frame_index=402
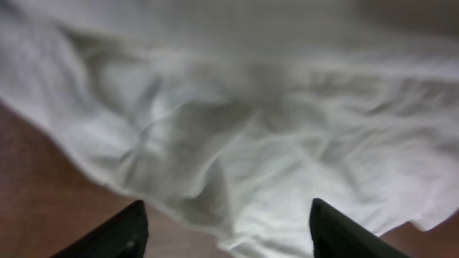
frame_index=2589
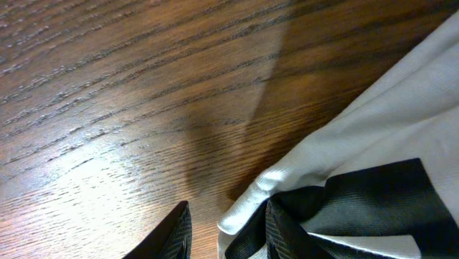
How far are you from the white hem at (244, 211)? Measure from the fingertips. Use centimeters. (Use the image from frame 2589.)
0.7 cm
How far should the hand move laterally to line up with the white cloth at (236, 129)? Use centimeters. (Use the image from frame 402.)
right 0.4 cm
